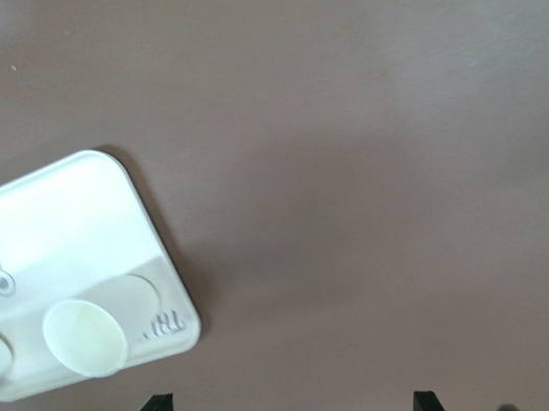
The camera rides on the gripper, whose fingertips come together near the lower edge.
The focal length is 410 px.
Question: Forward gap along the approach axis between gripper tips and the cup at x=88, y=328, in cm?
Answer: 19.0 cm ahead.

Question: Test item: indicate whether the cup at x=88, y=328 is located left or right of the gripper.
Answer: Left for the cup at x=88, y=328.

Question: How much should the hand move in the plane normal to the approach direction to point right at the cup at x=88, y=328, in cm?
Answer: Move 19.1 cm left and 3.0 cm down.

